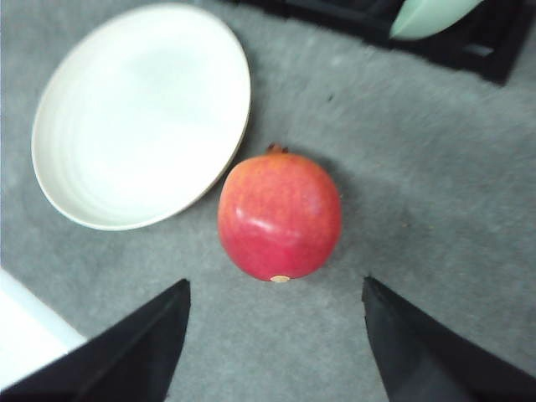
What's the pomegranate seen at (280, 201)'s width?
Answer: 3 inches
Looking at this photo, is the pomegranate seen at (280, 201) or the white plate seen at (144, 108) farther from where the picture was taken?
Answer: the white plate
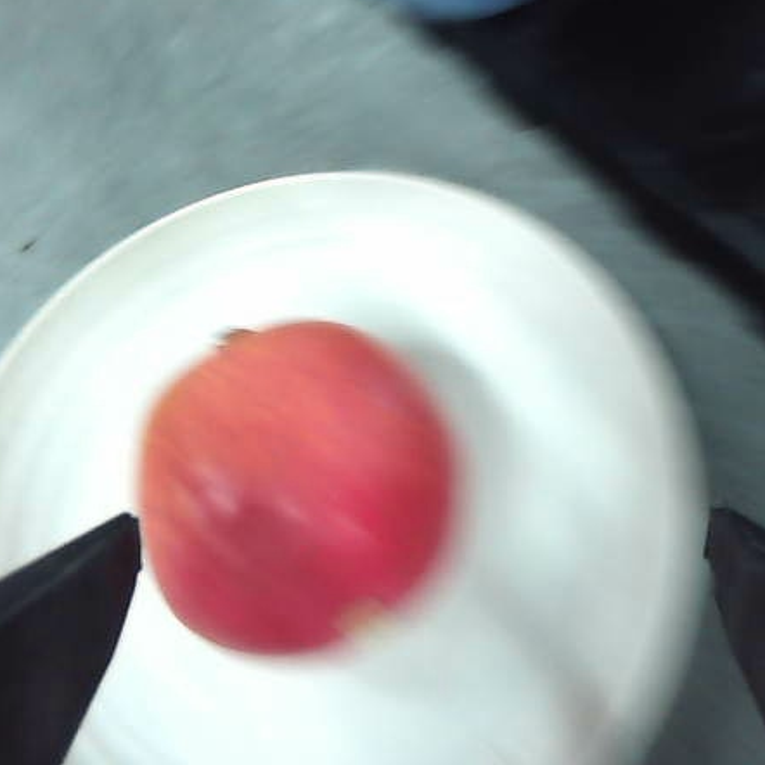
What's the fruit seen at (296, 459)'s width?
Answer: 3 inches
Looking at this photo, is the fruit seen at (296, 459) or the white plate seen at (539, 655) farther from where the picture was taken?
Answer: the white plate
